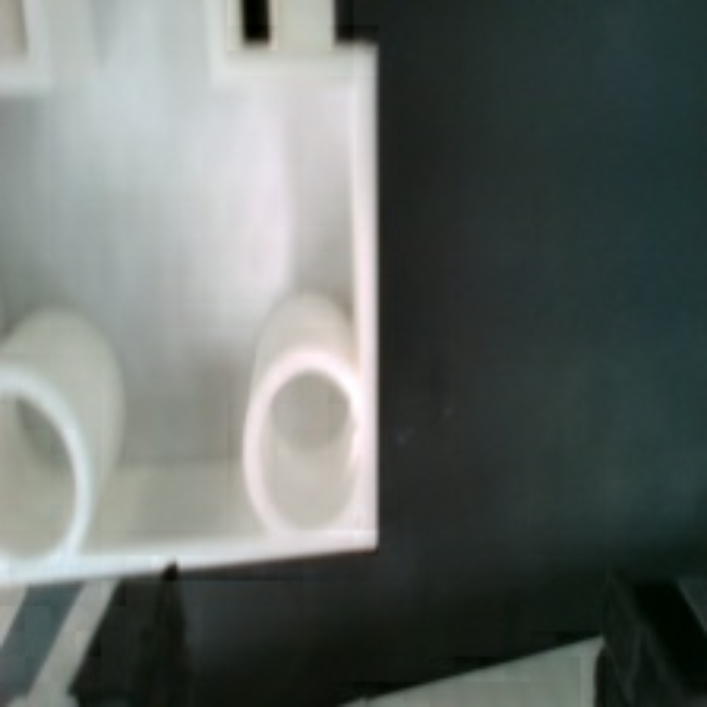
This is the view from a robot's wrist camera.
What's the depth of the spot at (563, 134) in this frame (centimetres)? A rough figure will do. Roughly 15 centimeters.
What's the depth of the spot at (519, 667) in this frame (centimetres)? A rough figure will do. Roughly 18 centimeters.
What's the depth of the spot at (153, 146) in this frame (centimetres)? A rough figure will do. Roughly 13 centimeters.
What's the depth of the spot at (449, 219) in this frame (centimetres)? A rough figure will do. Roughly 15 centimeters.
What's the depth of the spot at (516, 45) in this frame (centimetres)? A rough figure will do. Roughly 14 centimeters.
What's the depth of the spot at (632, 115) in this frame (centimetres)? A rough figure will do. Roughly 15 centimeters.
